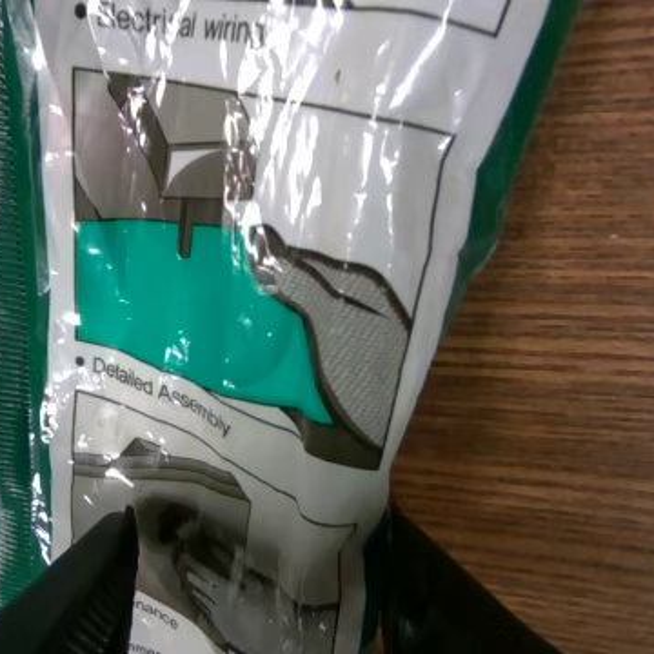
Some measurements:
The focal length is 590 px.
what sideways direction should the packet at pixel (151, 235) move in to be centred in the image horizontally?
right
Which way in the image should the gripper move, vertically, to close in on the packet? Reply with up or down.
up
